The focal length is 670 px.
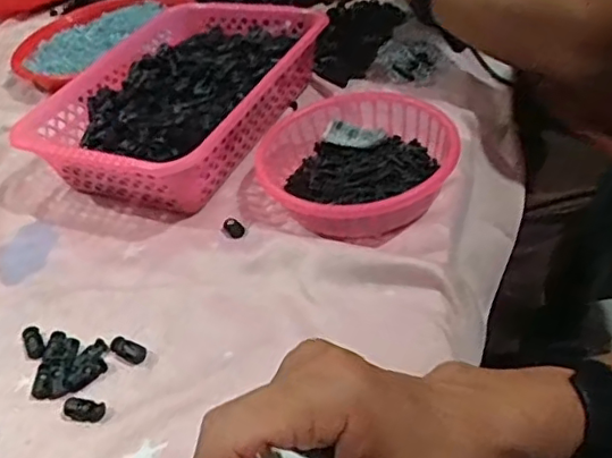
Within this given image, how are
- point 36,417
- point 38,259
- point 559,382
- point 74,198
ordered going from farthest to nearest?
point 74,198, point 38,259, point 36,417, point 559,382

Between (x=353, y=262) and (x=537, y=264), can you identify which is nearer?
(x=353, y=262)

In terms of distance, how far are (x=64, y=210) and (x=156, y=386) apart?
0.248 m

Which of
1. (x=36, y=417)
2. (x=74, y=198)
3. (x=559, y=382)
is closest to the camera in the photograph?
(x=559, y=382)

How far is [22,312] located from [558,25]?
527 mm

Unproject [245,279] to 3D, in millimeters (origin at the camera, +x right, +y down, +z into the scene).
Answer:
(-48, 40, 530)

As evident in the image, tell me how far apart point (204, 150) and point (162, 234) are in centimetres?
8.4

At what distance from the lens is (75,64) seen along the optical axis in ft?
2.747

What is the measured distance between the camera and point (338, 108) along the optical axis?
0.638 m

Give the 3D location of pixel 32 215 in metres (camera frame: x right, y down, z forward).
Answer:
(-0.261, -0.012, 0.636)

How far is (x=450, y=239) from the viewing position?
0.547m

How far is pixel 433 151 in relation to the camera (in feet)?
1.963

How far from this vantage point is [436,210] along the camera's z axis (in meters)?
0.555

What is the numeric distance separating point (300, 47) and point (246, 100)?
0.101 meters

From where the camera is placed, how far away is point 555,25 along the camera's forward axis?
60.8 centimetres

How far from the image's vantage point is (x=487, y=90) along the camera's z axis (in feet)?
2.279

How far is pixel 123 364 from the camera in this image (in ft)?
1.599

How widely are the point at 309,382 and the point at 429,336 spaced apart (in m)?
0.252

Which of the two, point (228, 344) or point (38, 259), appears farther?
point (38, 259)

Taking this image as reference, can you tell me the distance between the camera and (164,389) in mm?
467

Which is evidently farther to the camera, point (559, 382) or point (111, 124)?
point (111, 124)

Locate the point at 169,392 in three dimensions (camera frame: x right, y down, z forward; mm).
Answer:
(-94, 114, 464)

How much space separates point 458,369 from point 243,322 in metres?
0.232
